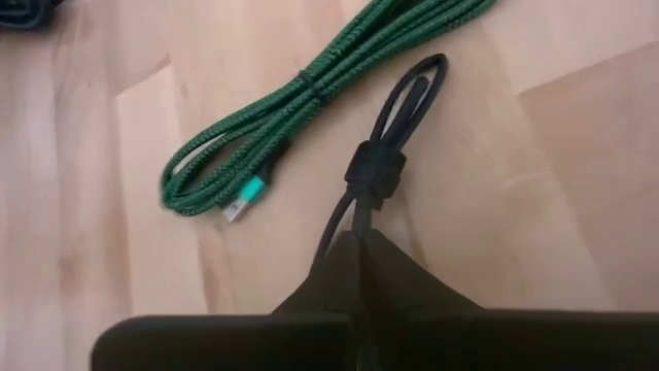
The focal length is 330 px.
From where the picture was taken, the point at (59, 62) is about 0.216 m away.
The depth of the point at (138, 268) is 0.161 m.
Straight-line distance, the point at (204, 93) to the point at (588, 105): 0.158 m.
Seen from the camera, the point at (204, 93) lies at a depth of 0.166 m.
